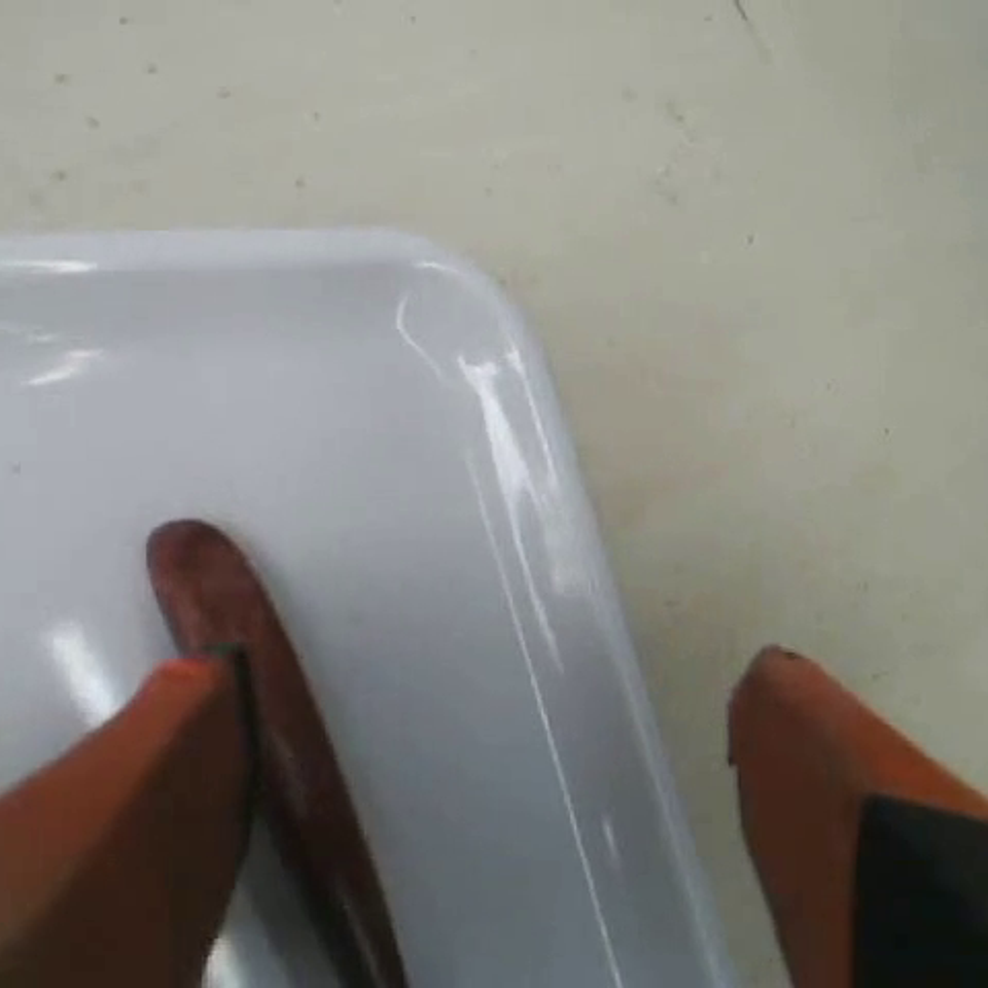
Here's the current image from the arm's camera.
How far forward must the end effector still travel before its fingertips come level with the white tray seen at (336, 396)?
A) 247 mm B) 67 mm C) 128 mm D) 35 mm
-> B
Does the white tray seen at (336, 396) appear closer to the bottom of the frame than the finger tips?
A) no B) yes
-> A
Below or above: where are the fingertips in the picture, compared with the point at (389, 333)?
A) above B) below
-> B
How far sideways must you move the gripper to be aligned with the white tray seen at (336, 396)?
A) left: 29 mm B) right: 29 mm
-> A
